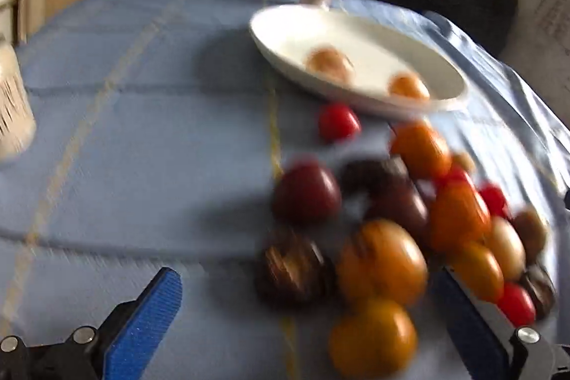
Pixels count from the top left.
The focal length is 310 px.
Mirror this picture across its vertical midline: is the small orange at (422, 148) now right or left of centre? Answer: left
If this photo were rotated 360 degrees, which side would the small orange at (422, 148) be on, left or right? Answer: right
